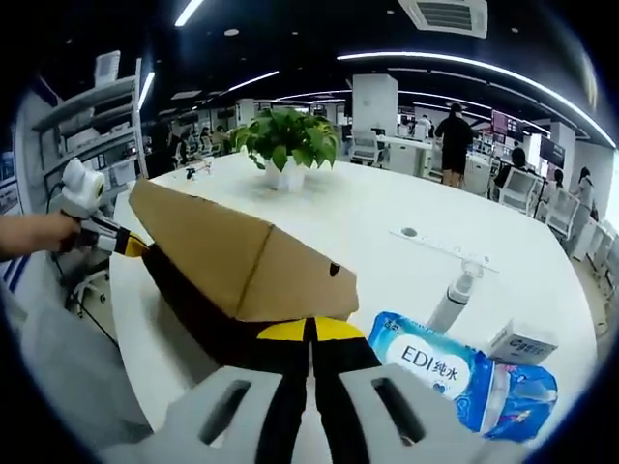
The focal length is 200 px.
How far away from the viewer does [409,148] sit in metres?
2.60

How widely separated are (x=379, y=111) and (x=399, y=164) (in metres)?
2.86

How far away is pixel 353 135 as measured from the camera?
3.17 metres

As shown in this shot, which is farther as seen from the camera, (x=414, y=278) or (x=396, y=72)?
(x=396, y=72)

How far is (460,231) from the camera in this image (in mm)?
445

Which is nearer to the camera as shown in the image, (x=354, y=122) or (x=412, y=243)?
(x=412, y=243)

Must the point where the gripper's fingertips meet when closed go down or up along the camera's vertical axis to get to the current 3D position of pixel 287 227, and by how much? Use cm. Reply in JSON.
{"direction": "up", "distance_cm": 5.7}

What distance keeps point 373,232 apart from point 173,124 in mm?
6902

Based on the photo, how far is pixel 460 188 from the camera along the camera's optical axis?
2.22 m

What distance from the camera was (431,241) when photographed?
1.362ft

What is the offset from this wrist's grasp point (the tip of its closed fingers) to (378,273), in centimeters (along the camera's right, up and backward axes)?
(10.9, -2.3, -21.0)

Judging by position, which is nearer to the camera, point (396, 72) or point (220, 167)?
point (220, 167)

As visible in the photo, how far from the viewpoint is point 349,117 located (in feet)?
17.06

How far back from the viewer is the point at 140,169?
157.2 cm

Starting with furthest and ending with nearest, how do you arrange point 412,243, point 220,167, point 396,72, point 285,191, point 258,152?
point 396,72 → point 220,167 → point 285,191 → point 258,152 → point 412,243

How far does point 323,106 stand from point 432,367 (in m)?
6.66

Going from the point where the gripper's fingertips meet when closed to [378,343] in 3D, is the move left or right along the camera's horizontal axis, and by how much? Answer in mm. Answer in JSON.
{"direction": "right", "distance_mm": 60}

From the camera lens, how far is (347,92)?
4979mm

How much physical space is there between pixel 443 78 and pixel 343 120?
10.794 feet

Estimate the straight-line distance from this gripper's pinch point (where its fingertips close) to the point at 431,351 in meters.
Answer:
0.15

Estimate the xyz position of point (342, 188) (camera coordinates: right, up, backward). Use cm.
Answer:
(11.8, 14.3, -72.0)

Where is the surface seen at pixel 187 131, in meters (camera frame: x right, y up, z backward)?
(-3.873, 3.046, -5.036)

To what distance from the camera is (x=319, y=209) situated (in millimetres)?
572

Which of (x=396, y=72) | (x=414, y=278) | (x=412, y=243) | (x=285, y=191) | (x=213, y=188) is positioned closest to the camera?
(x=414, y=278)

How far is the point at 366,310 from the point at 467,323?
0.560 ft

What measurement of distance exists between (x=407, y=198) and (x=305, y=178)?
43.1 centimetres

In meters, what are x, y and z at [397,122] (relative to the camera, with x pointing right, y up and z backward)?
(2.444, 2.959, -4.733)
